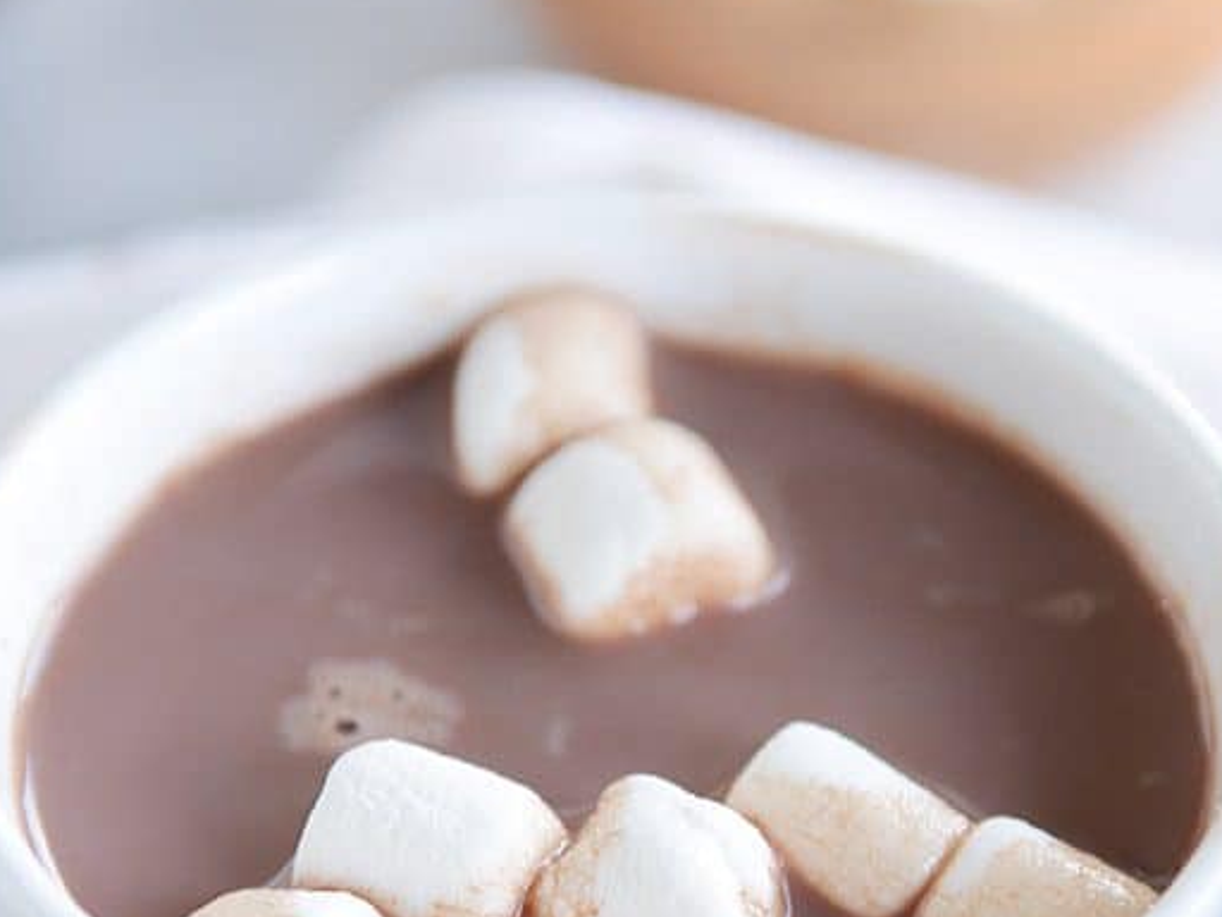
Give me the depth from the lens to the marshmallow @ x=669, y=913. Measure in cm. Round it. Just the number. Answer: 27
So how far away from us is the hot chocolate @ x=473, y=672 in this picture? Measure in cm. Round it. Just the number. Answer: 30
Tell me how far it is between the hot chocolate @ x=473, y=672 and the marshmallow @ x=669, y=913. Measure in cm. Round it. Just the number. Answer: 3
